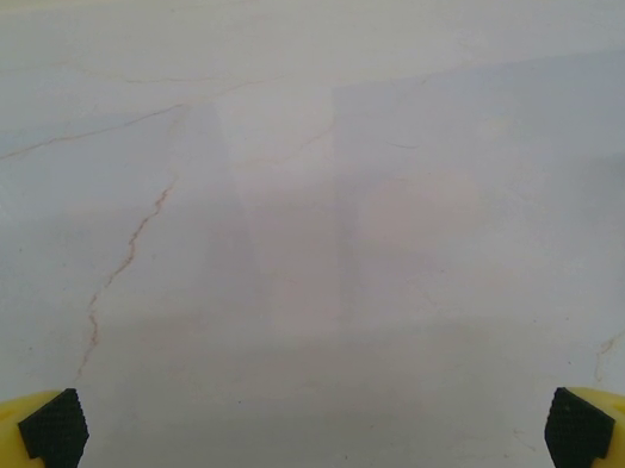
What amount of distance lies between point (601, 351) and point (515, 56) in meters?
0.190

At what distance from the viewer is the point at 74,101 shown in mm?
280

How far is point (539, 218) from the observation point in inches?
7.91

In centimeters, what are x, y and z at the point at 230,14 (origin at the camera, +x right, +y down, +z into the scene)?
(-5.9, -15.9, 33.9)

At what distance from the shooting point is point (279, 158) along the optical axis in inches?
9.24

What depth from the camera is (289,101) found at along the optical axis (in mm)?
265

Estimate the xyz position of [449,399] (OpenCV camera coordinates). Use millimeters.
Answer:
(45, 55, 155)

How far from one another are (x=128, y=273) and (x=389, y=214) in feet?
0.376

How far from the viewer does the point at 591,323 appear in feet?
0.554

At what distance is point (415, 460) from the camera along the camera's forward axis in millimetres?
143

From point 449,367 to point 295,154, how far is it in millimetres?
127

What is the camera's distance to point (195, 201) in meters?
0.219

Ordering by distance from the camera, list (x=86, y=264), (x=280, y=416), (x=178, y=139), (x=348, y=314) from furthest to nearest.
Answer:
(x=178, y=139)
(x=86, y=264)
(x=348, y=314)
(x=280, y=416)

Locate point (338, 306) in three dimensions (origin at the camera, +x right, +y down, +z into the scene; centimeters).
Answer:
(1.0, 2.8, 17.9)

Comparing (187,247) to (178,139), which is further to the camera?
(178,139)

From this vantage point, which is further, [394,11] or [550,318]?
[394,11]

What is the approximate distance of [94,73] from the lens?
0.300m

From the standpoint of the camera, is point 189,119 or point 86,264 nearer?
point 86,264

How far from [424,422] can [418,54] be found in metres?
0.222

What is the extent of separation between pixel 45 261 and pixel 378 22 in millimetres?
253

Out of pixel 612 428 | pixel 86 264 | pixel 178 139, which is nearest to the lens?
pixel 612 428

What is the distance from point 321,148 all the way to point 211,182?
58 millimetres

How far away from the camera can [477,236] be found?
0.197 metres
